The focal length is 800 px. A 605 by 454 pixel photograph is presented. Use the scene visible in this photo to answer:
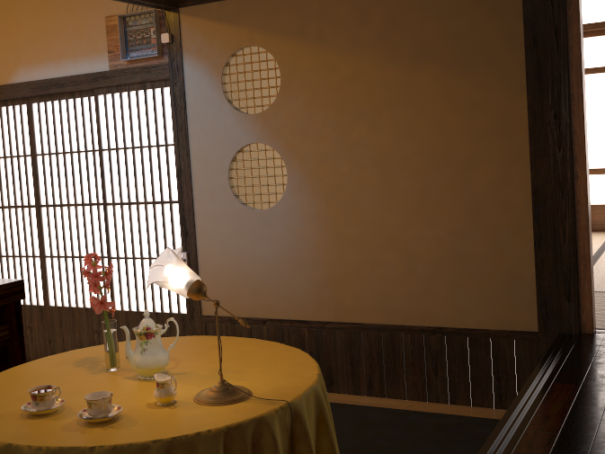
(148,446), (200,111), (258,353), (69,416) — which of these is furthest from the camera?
(200,111)

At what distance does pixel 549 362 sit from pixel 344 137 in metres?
1.71

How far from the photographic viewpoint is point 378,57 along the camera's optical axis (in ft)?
14.8

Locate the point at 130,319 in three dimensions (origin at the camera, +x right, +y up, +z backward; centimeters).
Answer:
(-120, -64, -555)

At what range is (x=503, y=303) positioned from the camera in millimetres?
4364

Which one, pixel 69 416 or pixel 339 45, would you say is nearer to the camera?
pixel 69 416

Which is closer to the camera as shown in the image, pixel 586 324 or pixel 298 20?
pixel 586 324

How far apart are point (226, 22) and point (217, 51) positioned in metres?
0.19

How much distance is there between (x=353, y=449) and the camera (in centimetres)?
397

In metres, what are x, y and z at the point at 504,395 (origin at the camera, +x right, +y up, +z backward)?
(1.10, -0.91, -4.42)

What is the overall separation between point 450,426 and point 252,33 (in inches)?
100

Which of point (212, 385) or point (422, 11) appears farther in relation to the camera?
point (422, 11)

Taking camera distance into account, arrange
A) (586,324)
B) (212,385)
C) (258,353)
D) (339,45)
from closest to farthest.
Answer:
(212,385), (258,353), (586,324), (339,45)

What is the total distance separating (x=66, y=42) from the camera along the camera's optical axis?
18.0ft

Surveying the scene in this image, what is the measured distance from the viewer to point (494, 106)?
13.9ft

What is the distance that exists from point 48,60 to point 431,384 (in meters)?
3.42

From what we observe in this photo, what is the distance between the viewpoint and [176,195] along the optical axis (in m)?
7.08

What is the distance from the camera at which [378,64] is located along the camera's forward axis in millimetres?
4503

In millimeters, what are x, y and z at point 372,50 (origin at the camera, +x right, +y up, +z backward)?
(398, 1002, -4510)

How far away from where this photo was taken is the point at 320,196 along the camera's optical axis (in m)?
4.77

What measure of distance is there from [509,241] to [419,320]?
2.28ft

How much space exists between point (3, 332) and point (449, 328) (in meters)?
2.36

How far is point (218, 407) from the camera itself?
257 cm
